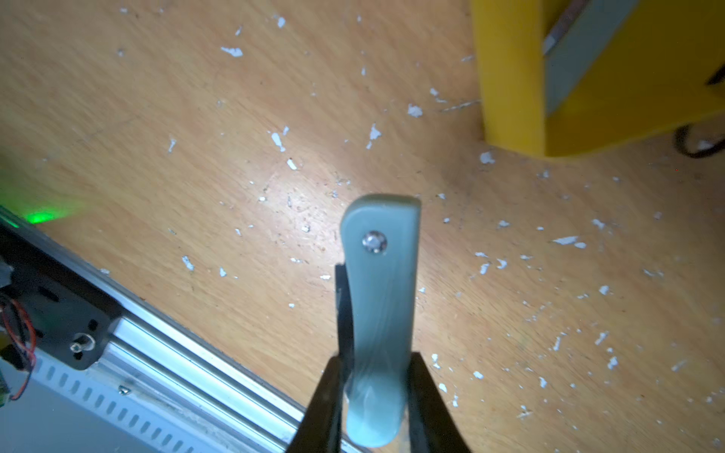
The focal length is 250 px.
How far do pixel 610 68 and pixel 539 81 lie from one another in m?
0.09

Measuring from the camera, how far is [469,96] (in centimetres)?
14.0

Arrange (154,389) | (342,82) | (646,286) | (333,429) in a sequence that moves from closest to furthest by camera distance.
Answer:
(333,429), (342,82), (646,286), (154,389)

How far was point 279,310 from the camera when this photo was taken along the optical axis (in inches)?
7.58

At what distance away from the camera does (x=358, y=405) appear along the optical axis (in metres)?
0.09

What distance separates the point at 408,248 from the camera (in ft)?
0.22

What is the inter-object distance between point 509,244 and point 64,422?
41.3cm

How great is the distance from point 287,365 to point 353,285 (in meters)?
0.17

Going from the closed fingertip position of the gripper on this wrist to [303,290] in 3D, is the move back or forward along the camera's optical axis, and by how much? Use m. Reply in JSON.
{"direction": "forward", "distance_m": 0.090}

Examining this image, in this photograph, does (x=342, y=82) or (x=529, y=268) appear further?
(x=529, y=268)

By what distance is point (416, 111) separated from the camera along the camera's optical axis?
144 millimetres

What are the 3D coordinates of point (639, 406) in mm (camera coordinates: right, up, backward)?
(216, -133, -199)

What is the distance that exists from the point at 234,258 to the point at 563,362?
10.00 inches

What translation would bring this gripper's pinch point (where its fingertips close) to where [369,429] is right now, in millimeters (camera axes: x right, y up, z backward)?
(1, -15, 8)

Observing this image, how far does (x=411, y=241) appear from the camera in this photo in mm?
67

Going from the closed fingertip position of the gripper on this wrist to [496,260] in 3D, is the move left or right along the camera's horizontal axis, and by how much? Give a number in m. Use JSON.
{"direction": "right", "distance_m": 0.087}

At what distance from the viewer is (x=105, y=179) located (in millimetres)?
170

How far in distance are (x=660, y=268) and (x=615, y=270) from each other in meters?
0.03

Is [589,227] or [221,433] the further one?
[221,433]

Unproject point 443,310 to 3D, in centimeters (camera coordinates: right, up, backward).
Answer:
(5.6, -5.7, -18.3)

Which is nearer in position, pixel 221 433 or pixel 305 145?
pixel 305 145

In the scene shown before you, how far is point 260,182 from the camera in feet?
0.54

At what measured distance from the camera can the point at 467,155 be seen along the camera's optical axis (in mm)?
149

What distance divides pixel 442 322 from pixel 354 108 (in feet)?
0.49

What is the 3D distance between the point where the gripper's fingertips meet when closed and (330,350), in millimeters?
116

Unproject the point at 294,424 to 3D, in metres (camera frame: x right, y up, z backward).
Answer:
(-0.063, -0.166, -0.226)

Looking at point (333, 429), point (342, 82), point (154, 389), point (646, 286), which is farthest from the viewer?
point (154, 389)
